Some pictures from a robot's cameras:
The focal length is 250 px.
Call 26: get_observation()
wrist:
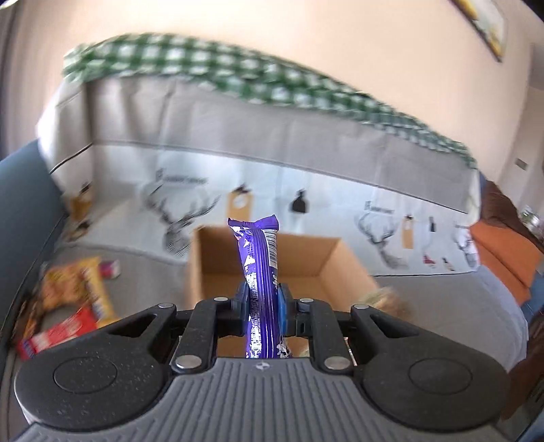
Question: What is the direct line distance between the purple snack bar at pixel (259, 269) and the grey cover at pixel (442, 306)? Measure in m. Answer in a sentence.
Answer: The distance of the purple snack bar at pixel (259, 269) from the grey cover at pixel (442, 306) is about 0.740 meters.

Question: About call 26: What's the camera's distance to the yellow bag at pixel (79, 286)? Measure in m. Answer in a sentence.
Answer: In camera coordinates, the yellow bag at pixel (79, 286) has a depth of 0.309 meters.

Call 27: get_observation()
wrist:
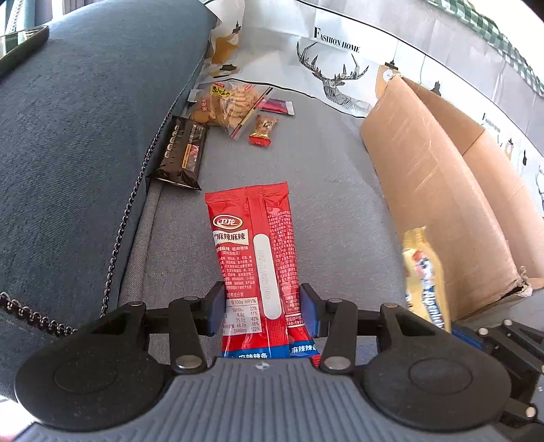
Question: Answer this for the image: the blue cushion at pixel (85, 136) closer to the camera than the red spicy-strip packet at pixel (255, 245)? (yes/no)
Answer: yes

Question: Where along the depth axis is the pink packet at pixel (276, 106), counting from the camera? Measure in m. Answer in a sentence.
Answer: The distance between the lens and the pink packet at pixel (276, 106) is 0.358 meters.

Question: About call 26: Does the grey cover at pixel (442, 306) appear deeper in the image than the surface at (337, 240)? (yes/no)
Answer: yes

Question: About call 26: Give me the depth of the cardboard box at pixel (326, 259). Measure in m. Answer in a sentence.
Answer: The cardboard box at pixel (326, 259) lies at roughly 0.504 meters from the camera.

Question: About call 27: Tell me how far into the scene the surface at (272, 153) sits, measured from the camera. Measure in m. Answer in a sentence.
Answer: The surface at (272, 153) appears at a camera distance of 0.305 meters.

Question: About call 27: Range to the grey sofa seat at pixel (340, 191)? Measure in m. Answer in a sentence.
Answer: Seen from the camera, the grey sofa seat at pixel (340, 191) lies at a depth of 0.296 meters.

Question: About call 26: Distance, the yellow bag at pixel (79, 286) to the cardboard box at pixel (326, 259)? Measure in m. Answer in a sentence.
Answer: The direct distance between the yellow bag at pixel (79, 286) and the cardboard box at pixel (326, 259) works out to 0.463 meters.

